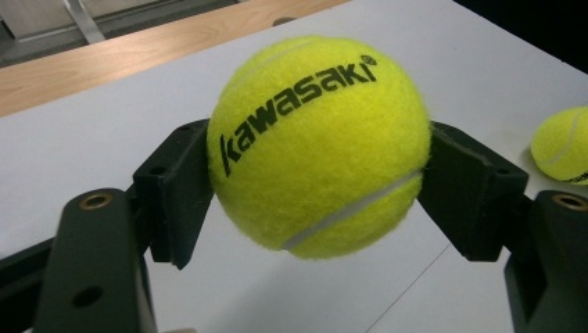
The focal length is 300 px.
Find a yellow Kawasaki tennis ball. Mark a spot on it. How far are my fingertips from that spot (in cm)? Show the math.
Where the fingertips would meet: at (307, 153), depth ≈ 10.8 cm
Yellow Kawasaki tennis ball: at (319, 146), depth ≈ 6.0 cm
Forward = object depth - fingertip depth = 6.0 - 10.8 = -4.8 cm
Right of the fingertips ≈ 0.0 cm
Down from the fingertips ≈ 0.1 cm
Distance = sqrt(forward^2 + right^2 + down^2) = sqrt((-4.8)^2 + 0.0^2 + 0.1^2) = 4.8 cm
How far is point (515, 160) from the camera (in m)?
0.285
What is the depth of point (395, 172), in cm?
6.4
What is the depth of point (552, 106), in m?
0.341
